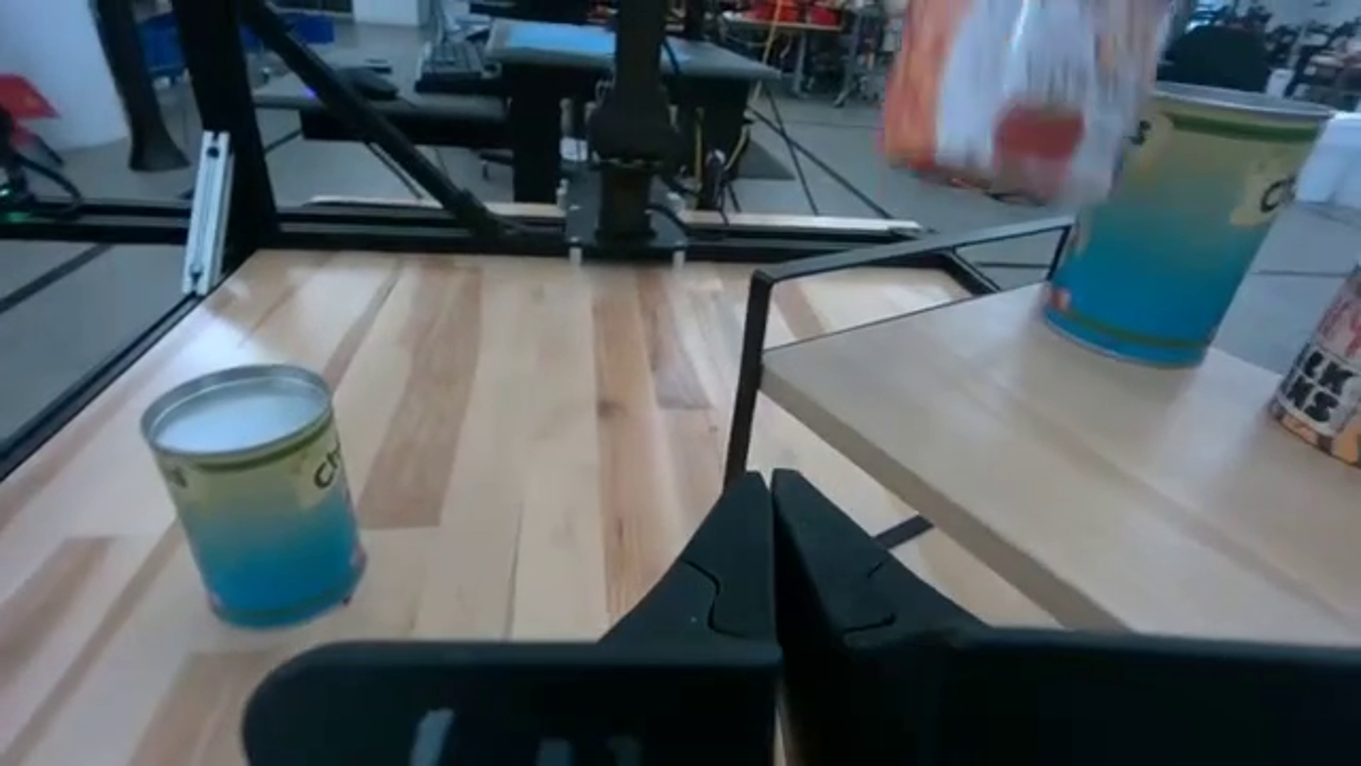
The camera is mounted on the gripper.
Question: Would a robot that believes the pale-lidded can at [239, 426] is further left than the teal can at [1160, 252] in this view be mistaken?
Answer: no

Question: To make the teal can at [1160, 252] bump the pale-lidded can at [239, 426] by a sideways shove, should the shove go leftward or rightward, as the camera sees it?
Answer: leftward

